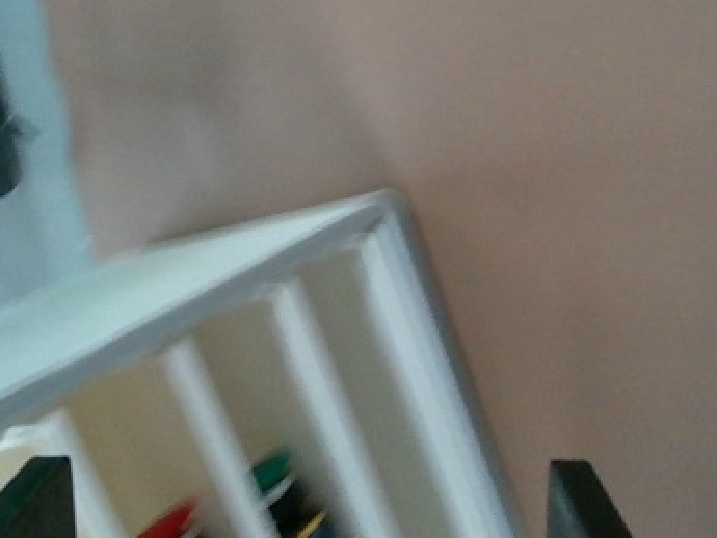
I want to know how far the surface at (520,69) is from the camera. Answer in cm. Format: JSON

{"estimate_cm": 36.9}

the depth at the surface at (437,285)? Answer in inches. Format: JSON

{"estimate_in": 18.5}

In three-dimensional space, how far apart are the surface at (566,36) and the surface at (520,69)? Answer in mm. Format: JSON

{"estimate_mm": 30}

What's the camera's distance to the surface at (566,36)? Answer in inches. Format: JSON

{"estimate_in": 13.6}

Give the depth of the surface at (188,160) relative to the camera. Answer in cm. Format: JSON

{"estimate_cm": 61.1}

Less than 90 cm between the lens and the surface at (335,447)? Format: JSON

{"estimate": true}

